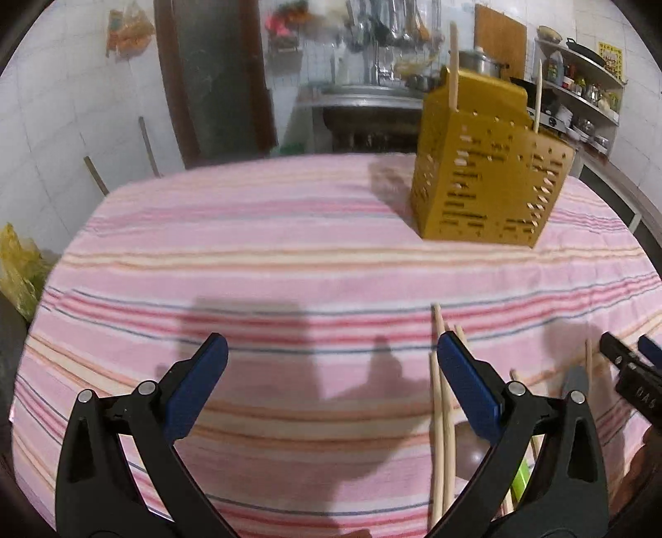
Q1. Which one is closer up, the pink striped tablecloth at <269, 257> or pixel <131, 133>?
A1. The pink striped tablecloth at <269, 257>

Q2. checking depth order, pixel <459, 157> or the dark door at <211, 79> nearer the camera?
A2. Pixel <459, 157>

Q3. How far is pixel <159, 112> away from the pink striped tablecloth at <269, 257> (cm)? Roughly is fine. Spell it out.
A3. One hundred sixty-five centimetres

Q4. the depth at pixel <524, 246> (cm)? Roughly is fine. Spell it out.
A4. Twenty-three centimetres

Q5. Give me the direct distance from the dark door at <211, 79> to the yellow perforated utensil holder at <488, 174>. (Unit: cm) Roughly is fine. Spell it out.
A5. One hundred fifty-five centimetres

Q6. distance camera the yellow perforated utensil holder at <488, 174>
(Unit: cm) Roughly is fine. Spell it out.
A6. Eighteen centimetres

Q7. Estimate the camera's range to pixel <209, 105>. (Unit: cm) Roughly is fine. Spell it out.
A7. One hundred eighteen centimetres

